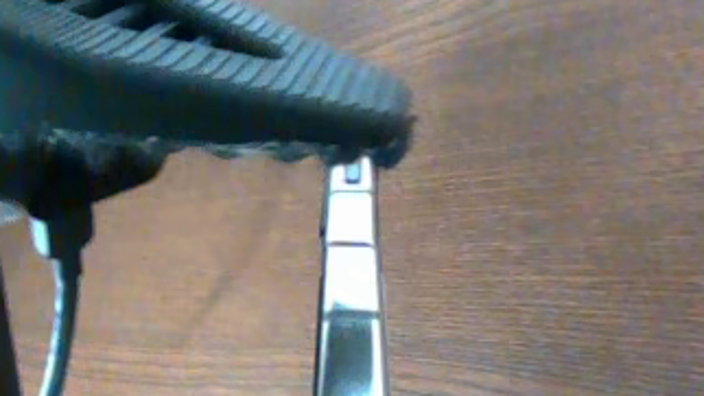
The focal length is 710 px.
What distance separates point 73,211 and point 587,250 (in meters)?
0.151

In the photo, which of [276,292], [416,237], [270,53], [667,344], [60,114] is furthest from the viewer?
[276,292]

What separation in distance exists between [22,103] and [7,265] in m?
0.624

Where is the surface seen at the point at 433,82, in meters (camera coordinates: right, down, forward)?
(0.034, -0.048, 0.297)

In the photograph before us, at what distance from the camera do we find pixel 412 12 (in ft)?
1.051

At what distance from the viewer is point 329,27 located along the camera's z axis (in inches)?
14.39

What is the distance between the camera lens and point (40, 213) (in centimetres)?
17.1

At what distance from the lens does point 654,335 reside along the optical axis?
7.78 inches

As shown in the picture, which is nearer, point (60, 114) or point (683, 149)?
point (60, 114)

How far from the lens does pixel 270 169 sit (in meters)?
0.367

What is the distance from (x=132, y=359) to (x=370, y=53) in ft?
0.742

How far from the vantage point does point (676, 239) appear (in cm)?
20.2

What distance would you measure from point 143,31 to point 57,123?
0.027 metres

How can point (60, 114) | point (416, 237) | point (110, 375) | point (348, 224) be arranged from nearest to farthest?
point (60, 114) < point (348, 224) < point (416, 237) < point (110, 375)

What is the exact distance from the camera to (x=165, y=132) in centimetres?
7.4

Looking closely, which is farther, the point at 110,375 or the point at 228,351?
the point at 110,375

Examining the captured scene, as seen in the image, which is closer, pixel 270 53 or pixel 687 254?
pixel 270 53

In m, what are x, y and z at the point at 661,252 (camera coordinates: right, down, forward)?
(0.090, 0.016, 0.204)

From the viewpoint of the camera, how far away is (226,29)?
0.092 metres

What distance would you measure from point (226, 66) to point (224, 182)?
1.042 feet

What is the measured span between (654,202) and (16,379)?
0.177 metres

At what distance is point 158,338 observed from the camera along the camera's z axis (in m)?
0.399

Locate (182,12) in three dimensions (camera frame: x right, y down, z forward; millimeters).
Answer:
(-22, -24, 93)
